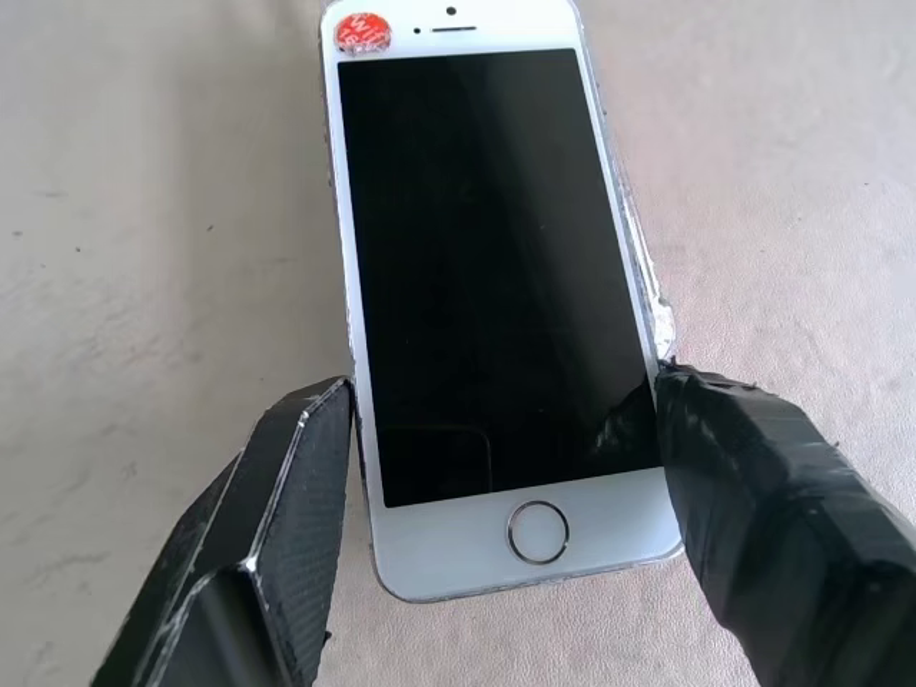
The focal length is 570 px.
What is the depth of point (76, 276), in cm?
11.9
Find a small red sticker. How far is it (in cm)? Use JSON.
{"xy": [361, 29], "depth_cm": 11.8}
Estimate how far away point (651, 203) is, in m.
0.126
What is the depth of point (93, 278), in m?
0.119
